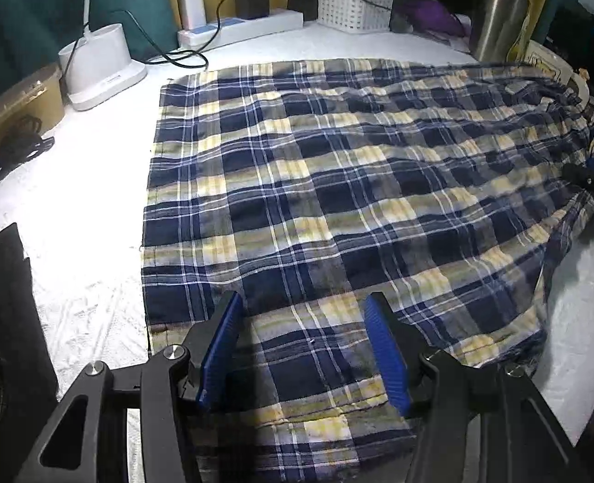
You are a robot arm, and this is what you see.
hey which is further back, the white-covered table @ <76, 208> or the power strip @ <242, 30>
the power strip
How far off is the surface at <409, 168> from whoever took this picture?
~0.161m
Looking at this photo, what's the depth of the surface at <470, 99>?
~0.215m
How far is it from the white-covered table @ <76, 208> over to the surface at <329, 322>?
~0.184m
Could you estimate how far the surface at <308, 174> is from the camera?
~0.159m
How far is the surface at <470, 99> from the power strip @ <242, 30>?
~0.309m
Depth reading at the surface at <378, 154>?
~0.166m
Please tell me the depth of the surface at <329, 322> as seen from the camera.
~0.117m
